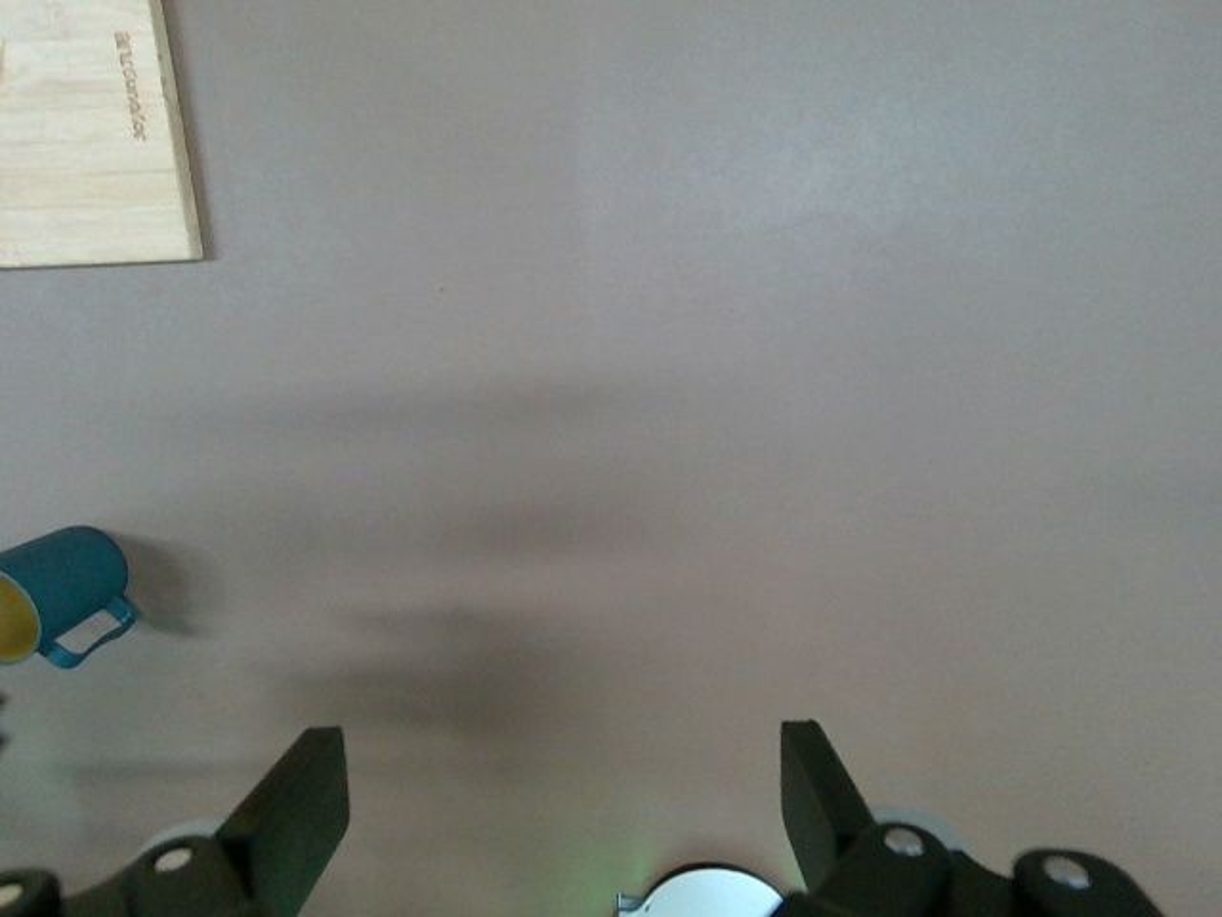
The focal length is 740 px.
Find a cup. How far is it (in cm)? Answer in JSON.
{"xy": [62, 577], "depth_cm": 57.3}
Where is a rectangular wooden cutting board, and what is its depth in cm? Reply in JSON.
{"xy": [96, 170], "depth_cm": 54.2}
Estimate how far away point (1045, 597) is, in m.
0.58
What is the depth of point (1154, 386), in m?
0.53
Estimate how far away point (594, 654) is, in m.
0.63
